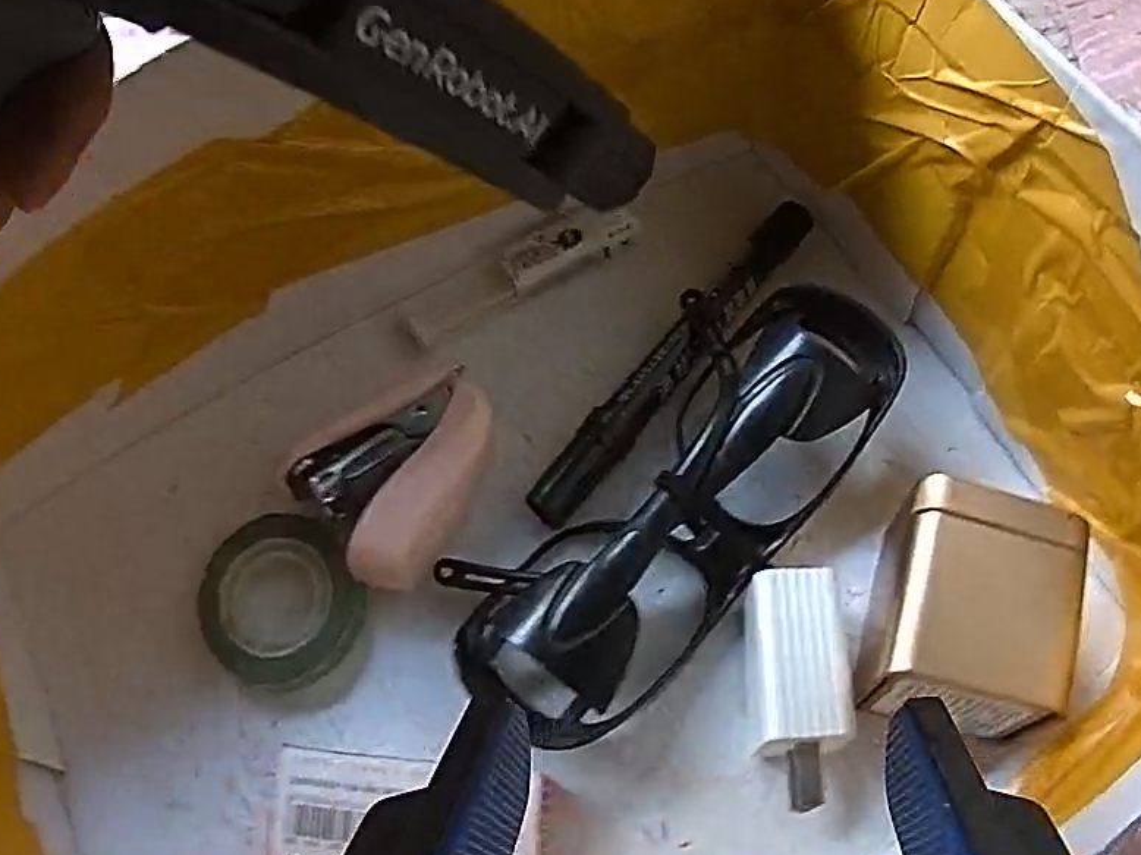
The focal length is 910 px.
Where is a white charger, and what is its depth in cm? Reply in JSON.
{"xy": [798, 665], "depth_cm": 20.7}
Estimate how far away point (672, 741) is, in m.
0.225
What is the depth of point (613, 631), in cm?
21.2
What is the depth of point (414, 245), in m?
0.260
